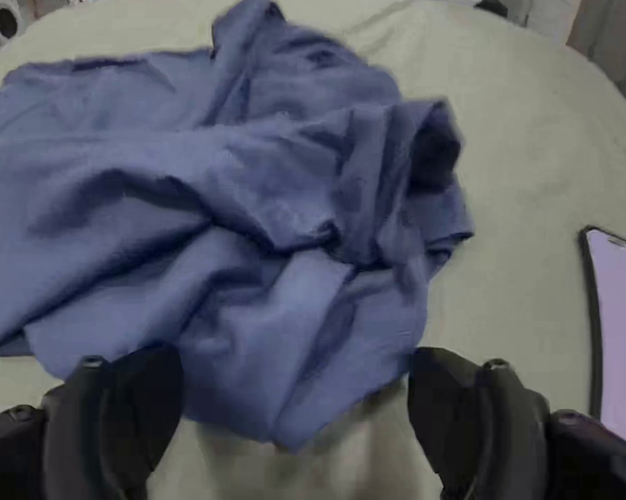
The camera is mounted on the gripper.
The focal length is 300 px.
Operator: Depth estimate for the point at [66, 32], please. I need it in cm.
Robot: approximately 39.4 cm
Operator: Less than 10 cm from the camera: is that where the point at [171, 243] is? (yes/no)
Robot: no
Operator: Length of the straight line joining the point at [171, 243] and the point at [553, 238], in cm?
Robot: approximately 25.4 cm
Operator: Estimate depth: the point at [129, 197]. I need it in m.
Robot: approximately 0.189 m
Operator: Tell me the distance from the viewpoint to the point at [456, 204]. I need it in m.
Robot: approximately 0.156 m
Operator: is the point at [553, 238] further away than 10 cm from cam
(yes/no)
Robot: yes
